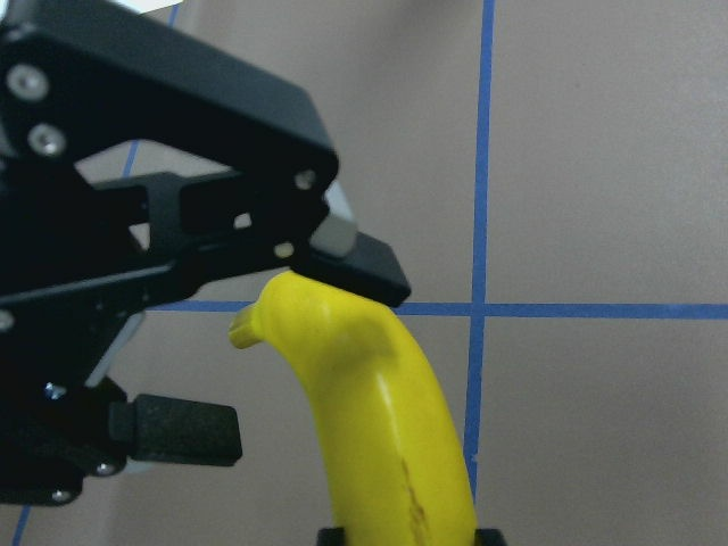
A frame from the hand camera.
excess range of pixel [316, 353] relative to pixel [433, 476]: 3 centimetres.
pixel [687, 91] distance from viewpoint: 38 centimetres.
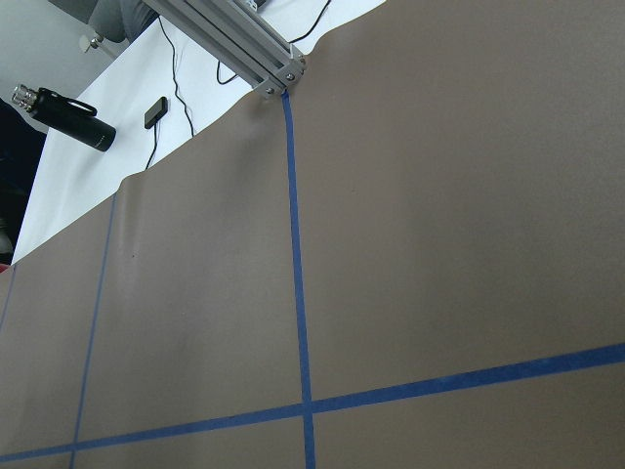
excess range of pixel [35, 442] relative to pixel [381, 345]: 31 centimetres.
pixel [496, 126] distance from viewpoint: 36 centimetres.
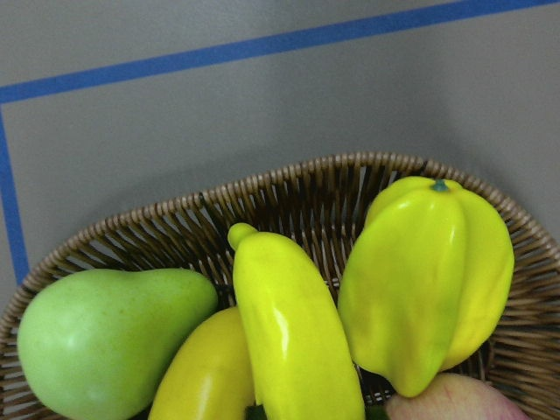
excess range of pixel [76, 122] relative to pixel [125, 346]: 7 centimetres.
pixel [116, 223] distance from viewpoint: 20 centimetres.
